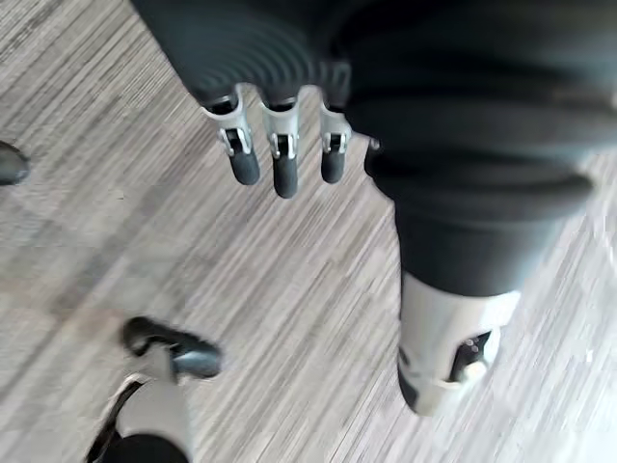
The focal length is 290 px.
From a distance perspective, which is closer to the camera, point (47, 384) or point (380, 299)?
point (47, 384)

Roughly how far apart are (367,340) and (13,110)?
81.9cm

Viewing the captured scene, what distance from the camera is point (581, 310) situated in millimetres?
1211

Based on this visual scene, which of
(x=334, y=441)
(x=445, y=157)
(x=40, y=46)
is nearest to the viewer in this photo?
(x=445, y=157)

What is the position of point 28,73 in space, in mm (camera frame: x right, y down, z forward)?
(-465, -265, 461)

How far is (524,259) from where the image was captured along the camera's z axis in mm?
76

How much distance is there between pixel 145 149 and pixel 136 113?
6.2 cm

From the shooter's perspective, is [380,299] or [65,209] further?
[380,299]

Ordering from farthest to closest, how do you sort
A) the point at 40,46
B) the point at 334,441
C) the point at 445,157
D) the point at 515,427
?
the point at 515,427 > the point at 334,441 > the point at 40,46 > the point at 445,157

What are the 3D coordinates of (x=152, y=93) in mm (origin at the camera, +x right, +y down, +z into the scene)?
(-298, -263, 528)

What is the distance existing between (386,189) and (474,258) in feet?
0.090

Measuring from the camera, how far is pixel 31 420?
495mm

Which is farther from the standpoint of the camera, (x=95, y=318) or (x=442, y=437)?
(x=442, y=437)

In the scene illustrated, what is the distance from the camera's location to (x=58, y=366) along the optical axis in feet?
1.668

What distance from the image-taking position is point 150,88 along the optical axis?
1.728ft

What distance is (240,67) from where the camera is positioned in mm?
78

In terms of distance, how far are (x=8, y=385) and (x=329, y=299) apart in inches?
23.52

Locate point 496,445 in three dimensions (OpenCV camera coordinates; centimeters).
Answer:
(62.3, 71.6, 101.5)

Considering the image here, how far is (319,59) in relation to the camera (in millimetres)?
68

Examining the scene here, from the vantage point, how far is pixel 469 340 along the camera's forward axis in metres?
0.095

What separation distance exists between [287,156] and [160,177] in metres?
0.458

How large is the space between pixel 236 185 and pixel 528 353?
1144 mm

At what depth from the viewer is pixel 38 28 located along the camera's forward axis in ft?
1.507
